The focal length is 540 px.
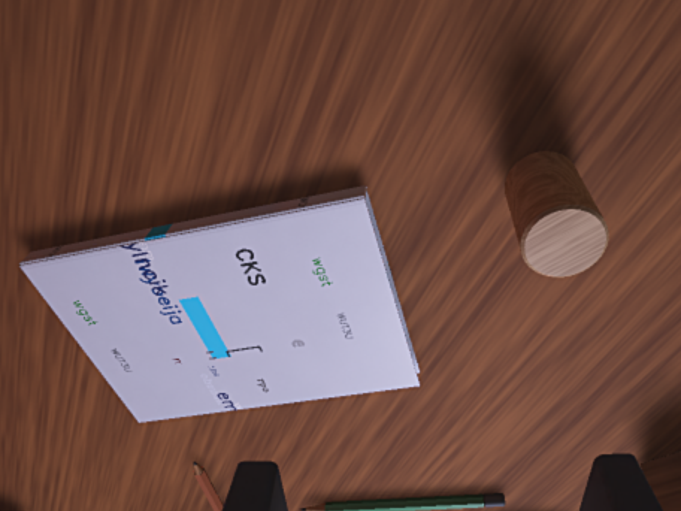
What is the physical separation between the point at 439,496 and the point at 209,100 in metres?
0.299

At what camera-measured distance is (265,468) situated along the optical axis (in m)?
0.122

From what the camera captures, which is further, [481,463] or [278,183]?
[481,463]

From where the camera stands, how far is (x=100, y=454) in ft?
1.269

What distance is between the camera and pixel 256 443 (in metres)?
0.361

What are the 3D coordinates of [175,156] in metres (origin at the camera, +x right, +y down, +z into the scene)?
(-0.073, -0.044, 0.251)

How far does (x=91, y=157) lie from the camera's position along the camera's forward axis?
257 mm

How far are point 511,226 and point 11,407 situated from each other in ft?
1.094

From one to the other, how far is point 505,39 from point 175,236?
168 millimetres

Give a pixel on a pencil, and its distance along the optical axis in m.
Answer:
[409, 504], 0.372 m

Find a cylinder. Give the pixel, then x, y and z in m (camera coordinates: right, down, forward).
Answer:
[554, 215], at (0.077, -0.014, 0.188)

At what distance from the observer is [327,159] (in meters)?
0.242

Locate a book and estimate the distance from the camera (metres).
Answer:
[236, 308], 0.282 metres

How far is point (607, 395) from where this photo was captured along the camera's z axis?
0.989 feet

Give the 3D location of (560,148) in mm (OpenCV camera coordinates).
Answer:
(94, -46, 225)

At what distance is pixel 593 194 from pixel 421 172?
78 millimetres

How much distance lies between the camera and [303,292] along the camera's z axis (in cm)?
27.1

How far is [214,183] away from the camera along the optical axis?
256 millimetres
